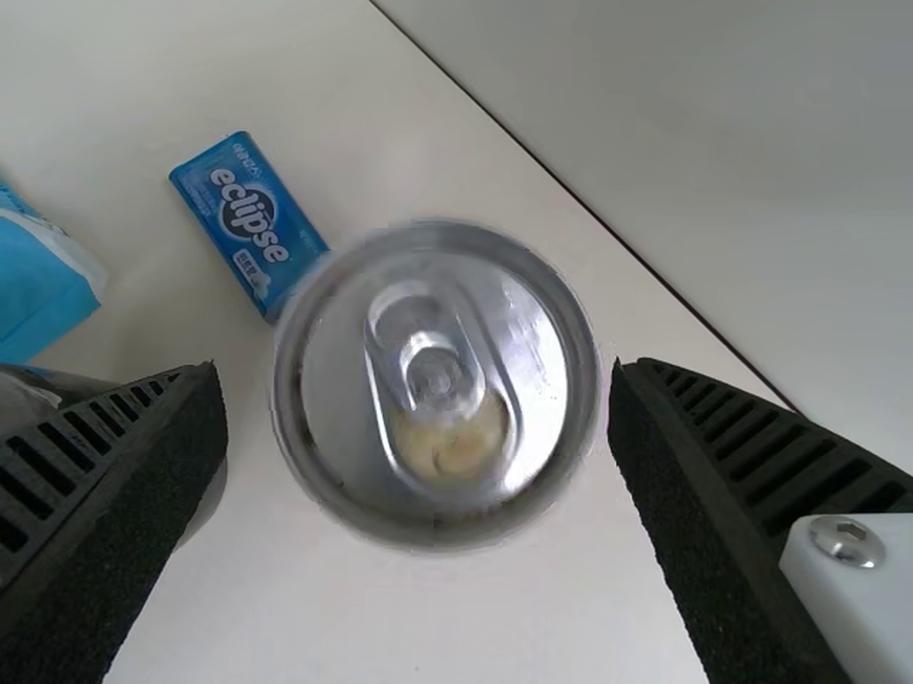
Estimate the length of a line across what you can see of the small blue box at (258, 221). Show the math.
True span ≈ 3.7 cm
Edge pixels: (219, 248), (293, 198)
Apparent span = √((293 - 219)² + (248 - 198)²) = 89 px
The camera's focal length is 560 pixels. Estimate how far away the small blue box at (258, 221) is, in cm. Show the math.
Depth = focal length · true span / apparent span = 560 · 3.7 / 89 = 23.3 cm
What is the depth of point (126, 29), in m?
0.267
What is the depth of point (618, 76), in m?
0.250
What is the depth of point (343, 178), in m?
0.260
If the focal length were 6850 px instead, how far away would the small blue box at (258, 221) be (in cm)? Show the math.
Depth = focal length · true span / apparent span = 6850 · 3.7 / 89 = 284.8 cm
